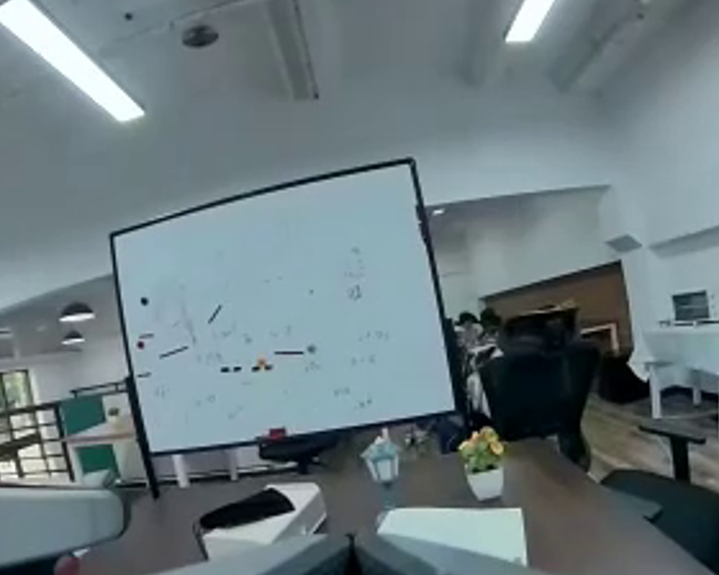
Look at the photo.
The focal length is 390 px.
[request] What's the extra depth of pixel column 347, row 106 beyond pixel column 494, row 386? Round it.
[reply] About 2.1 m.
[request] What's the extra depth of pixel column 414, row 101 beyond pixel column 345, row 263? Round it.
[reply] About 2.2 m.
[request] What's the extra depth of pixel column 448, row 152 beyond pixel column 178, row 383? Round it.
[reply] About 2.1 m.
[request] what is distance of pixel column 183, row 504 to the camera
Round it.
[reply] About 1.0 m.
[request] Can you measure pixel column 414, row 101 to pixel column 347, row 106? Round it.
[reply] About 0.6 m.
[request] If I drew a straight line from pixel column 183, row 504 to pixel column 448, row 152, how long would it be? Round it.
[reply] About 3.4 m.
